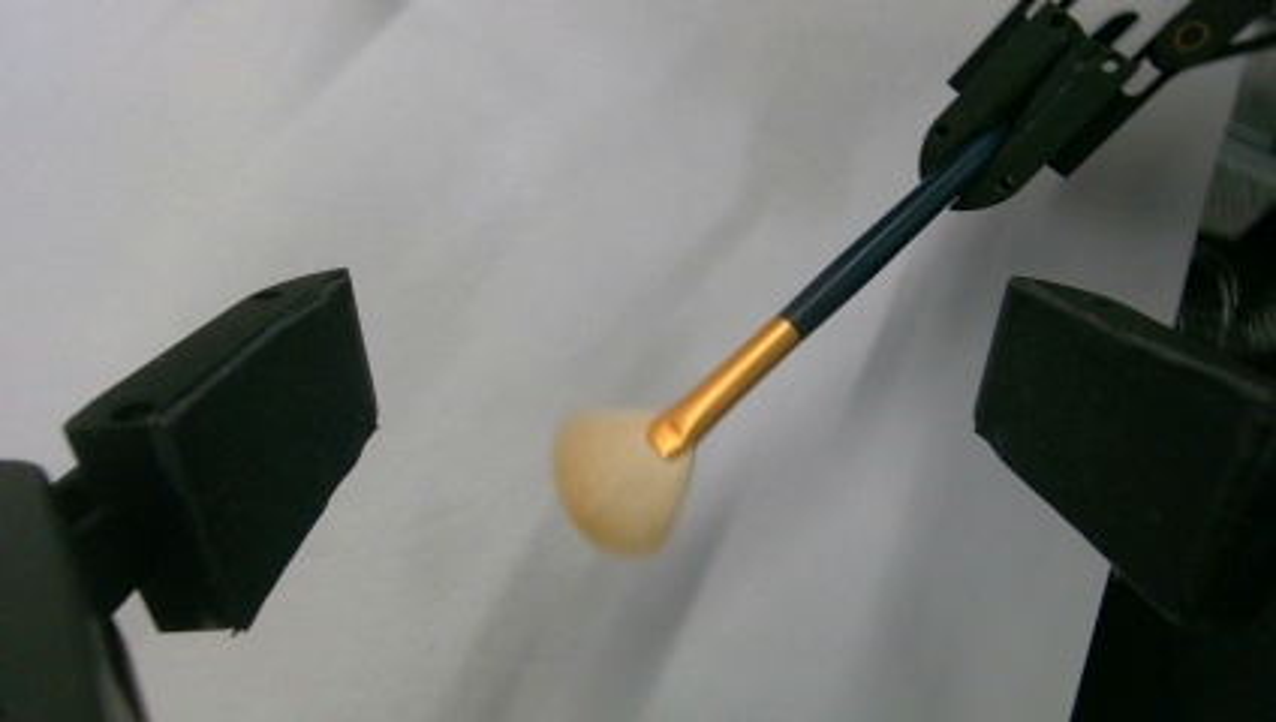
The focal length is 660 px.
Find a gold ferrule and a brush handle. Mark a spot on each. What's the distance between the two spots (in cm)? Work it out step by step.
Gold ferrule: at (678, 428), depth ≈ 13.2 cm
Brush handle: at (853, 269), depth ≈ 12.1 cm
Offset in the image plane ≈ 4.4 cm
Depth offset = 13.2 − 12.1 = 1.1 cm
Straight-line distance = √(offset in the image plane² + depth offset²) = √(4.4² + 1.1²) = 4.5 cm
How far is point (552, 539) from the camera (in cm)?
17.1
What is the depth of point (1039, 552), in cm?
17.9
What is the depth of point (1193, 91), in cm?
25.1
